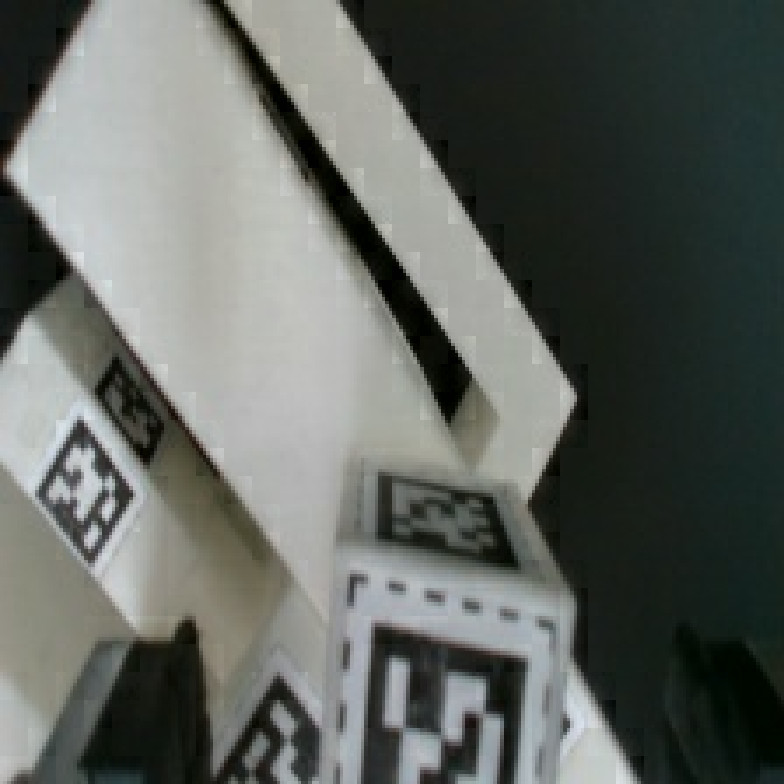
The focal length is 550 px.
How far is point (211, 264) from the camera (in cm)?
9.1
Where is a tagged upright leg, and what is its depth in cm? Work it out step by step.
Pixel: (449, 631)
Opposite edges: (330, 621), (571, 641)
Span in pixels = sqrt((571 - 330)^2 + (641 - 621)^2) = 242 px
Real span ≈ 2.8 cm
Depth = focal length * real span / span in pixels = 550 * 2.8 / 242 = 6.4 cm
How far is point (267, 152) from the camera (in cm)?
9.0
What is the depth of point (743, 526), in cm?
24.2
